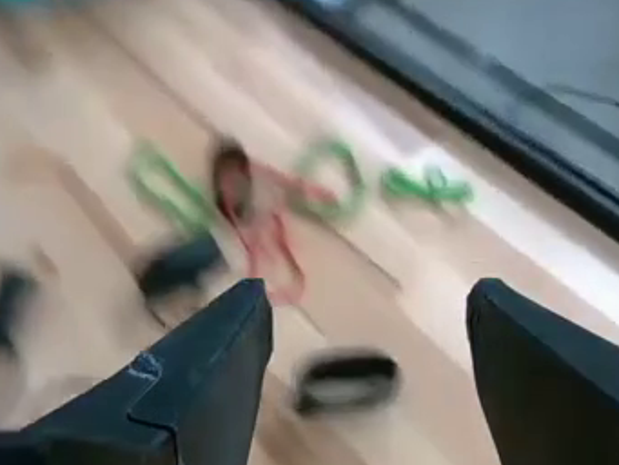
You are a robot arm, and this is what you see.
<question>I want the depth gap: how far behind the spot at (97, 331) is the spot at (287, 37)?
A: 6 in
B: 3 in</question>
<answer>A</answer>
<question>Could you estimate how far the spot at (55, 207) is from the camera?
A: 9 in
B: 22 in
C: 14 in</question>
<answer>C</answer>
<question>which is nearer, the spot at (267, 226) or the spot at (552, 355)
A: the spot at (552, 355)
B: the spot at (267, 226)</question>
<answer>A</answer>
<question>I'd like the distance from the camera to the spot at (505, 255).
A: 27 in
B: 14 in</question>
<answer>B</answer>
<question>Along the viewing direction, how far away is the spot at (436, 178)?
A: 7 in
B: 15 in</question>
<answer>B</answer>
